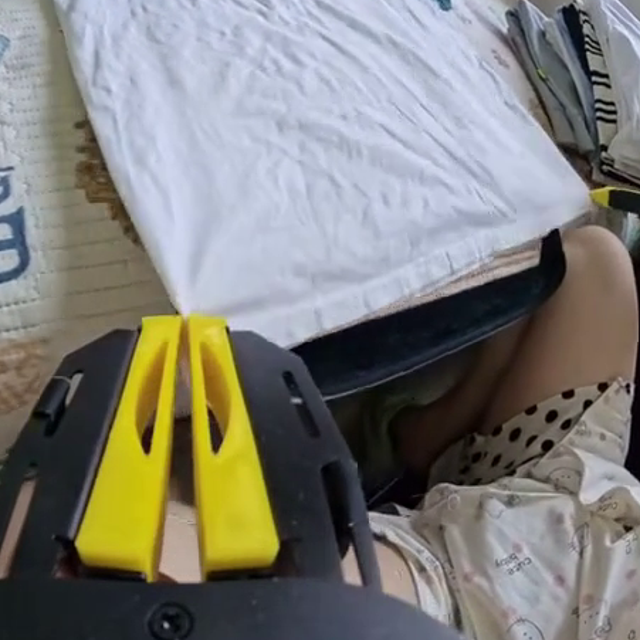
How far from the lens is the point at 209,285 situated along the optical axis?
0.345 m

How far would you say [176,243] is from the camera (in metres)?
0.338

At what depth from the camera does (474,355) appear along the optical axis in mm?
967

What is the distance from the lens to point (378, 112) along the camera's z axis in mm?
529

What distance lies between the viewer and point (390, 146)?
51.8 cm

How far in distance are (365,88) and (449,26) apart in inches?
20.67

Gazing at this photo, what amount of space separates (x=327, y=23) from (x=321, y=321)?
1.632 feet

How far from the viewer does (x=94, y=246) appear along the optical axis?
303mm

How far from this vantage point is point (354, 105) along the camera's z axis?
0.509 m

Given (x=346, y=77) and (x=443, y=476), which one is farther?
(x=443, y=476)

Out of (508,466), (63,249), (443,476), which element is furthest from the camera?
(443,476)

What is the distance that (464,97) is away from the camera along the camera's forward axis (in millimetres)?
683

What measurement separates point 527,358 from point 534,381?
0.052 metres

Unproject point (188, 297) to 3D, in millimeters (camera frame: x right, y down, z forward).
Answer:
(-112, -20, 331)

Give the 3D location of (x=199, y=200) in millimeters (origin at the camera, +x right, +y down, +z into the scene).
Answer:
(-111, -115, 360)

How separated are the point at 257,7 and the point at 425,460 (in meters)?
0.987

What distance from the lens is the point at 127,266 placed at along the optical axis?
1.042ft

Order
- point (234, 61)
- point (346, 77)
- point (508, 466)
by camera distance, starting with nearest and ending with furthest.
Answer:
point (234, 61)
point (346, 77)
point (508, 466)

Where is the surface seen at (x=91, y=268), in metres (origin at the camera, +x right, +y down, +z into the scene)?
(-0.191, -0.044, 0.298)

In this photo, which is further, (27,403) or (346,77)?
(346,77)

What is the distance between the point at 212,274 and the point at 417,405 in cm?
86.9

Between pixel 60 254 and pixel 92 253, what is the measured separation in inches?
1.15

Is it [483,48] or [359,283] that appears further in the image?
[483,48]
